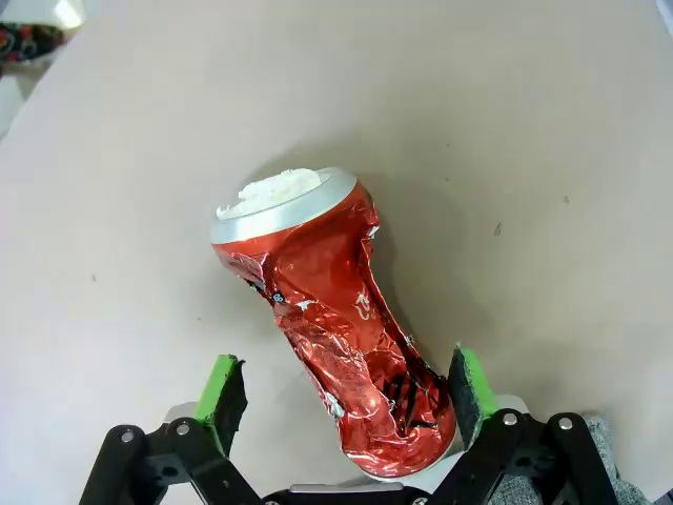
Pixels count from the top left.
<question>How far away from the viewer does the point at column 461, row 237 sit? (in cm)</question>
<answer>roughly 15.1 cm</answer>
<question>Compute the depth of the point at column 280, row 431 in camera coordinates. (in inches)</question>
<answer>roughly 8.0 in</answer>
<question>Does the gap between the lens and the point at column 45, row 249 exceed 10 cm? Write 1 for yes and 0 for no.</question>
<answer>1</answer>
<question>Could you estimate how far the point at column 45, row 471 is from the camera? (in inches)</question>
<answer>roughly 11.0 in</answer>
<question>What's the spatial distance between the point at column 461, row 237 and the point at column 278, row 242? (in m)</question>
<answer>roughly 0.080 m</answer>
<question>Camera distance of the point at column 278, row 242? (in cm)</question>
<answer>roughly 10.8 cm</answer>
